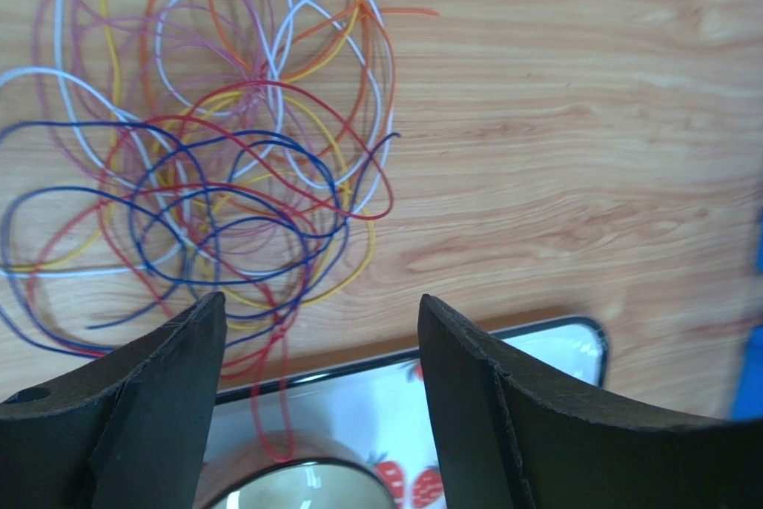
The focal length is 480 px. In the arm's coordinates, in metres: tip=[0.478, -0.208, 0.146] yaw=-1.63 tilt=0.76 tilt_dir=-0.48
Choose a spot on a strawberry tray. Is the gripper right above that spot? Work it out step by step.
Strawberry tray: pixel (356, 387)
Spot straight below the gripper: (239, 236)
Gap right in the picture ≈ 0.074 m
Gap up in the picture ≈ -0.105 m
Picture right, in the arm's axes = (cos(yaw), sin(yaw)) = (cos(-1.63), sin(-1.63)) = (-0.059, -0.998)
Picture up, in the arm's axes = (-sin(yaw), cos(yaw)) = (0.998, -0.059)
Move = gap right × picture right + gap up × picture up = 0.074 × (-0.059, -0.998) + (-0.105) × (0.998, -0.059) = (-0.109, -0.068) m
New position = tip + move = (0.478, -0.208) + (-0.109, -0.068) = (0.369, -0.276) m
Distance to move = √((-0.109)² + (-0.068)²) = 0.128 m
Lined up (within 0.02 m)? 0.128 ≥ 0.02, so no
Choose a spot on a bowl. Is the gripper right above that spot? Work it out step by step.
Bowl: pixel (289, 489)
Spot straight below the gripper: (239, 236)
Gap right in the picture ≈ 0.010 m
Gap up in the picture ≈ -0.118 m
Picture right, in the arm's axes = (cos(yaw), sin(yaw)) = (cos(-1.63), sin(-1.63)) = (-0.059, -0.998)
Picture up, in the arm's axes = (-sin(yaw), cos(yaw)) = (0.998, -0.059)
Move = gap right × picture right + gap up × picture up = 0.010 × (-0.059, -0.998) + (-0.118) × (0.998, -0.059) = (-0.118, -0.003) m
New position = tip + move = (0.478, -0.208) + (-0.118, -0.003) = (0.360, -0.211) m
Distance to move = √((-0.118)² + (-0.003)²) = 0.118 m
Lined up (within 0.02 m)? 0.118 ≥ 0.02, so no
